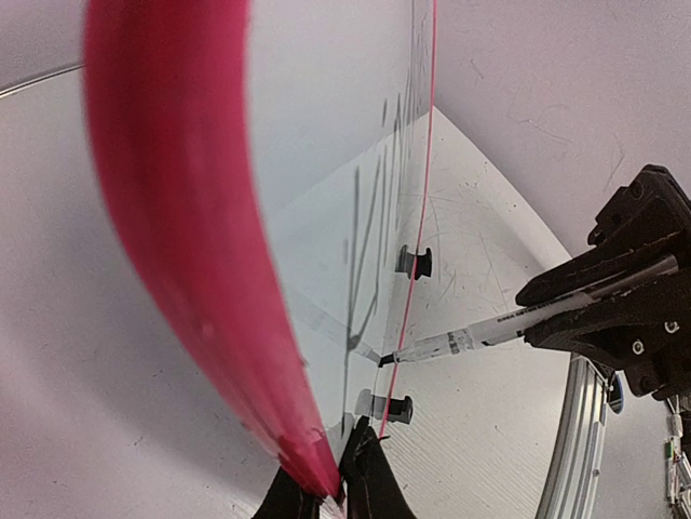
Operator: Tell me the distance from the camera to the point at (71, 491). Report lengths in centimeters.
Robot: It's about 14.9 cm away.
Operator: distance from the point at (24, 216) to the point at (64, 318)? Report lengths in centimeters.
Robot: Around 9.4 cm.
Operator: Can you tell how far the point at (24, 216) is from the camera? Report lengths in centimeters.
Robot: Looks like 21.5 cm.
